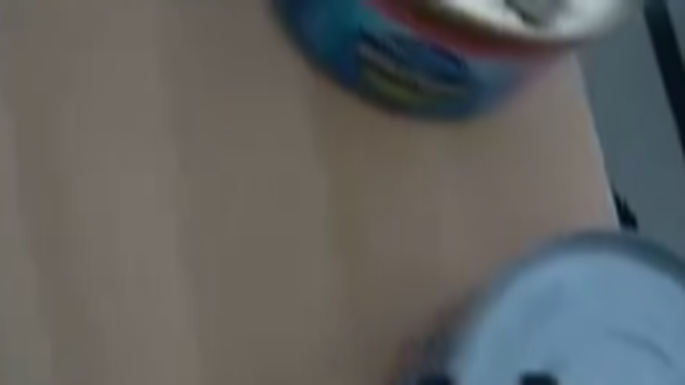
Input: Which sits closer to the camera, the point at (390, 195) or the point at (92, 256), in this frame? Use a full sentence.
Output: In the comparison between the point at (390, 195) and the point at (92, 256), the closer to the camera is the point at (92, 256).
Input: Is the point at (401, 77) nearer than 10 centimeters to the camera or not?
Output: no
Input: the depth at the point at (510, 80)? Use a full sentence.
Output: Along the camera's viewing axis, the point at (510, 80) is 18.4 centimeters out.
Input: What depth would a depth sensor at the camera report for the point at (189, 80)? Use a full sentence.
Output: The estimated depth of the point at (189, 80) from the camera is 18.4 centimeters.
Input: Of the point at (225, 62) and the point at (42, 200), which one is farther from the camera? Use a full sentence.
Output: Between the point at (42, 200) and the point at (225, 62), the more distant from the lens is the point at (225, 62).
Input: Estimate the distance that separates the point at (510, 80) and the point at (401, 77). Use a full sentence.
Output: In the real scene, the point at (510, 80) and the point at (401, 77) are separated by 2.4 centimeters, point to point.
